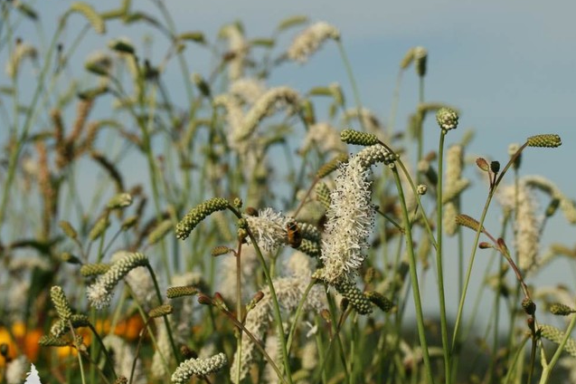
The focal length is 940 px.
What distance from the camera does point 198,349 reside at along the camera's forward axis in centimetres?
239

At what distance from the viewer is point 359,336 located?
2.40 metres

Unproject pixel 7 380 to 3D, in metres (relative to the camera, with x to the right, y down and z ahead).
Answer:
(-0.68, 0.46, 2.31)

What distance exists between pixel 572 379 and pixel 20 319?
2.32m

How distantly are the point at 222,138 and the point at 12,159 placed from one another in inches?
25.5

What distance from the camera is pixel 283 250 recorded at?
1965 mm

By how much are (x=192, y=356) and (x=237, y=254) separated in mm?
246

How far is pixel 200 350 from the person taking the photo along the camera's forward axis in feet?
7.83

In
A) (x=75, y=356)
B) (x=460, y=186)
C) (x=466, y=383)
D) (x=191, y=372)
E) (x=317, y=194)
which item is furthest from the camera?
(x=466, y=383)

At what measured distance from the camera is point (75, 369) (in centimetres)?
265

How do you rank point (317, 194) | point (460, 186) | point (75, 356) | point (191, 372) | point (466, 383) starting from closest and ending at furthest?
point (191, 372), point (317, 194), point (460, 186), point (75, 356), point (466, 383)

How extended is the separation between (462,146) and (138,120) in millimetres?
996

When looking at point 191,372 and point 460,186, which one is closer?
point 191,372

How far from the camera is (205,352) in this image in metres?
2.17

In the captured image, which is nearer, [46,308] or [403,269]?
[403,269]

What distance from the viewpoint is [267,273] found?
1.35m

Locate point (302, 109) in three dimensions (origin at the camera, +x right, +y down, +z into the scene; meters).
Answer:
(0.04, -0.23, 2.62)

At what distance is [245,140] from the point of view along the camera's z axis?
8.72 ft

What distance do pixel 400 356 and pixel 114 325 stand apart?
75cm

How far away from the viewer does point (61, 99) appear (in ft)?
13.9

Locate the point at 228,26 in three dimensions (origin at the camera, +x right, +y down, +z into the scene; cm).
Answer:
(-23, -63, 366)

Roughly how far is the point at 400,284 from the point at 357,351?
18 centimetres
